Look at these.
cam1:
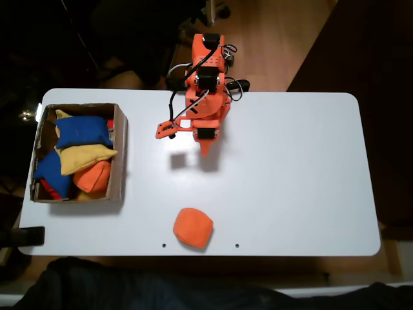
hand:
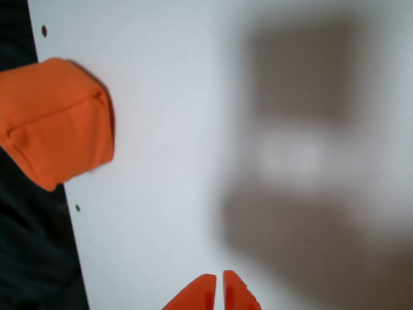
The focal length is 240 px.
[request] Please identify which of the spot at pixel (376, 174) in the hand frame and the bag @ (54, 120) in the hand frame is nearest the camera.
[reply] The spot at pixel (376, 174) in the hand frame.
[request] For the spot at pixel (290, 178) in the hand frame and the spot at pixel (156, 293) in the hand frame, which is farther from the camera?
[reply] The spot at pixel (156, 293) in the hand frame.
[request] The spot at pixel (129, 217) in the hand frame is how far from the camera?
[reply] ~17.6 centimetres.
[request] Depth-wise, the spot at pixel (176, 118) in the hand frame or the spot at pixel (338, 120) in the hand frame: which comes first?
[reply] The spot at pixel (338, 120) in the hand frame.
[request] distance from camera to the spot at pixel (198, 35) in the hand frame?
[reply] ~10.1 centimetres.
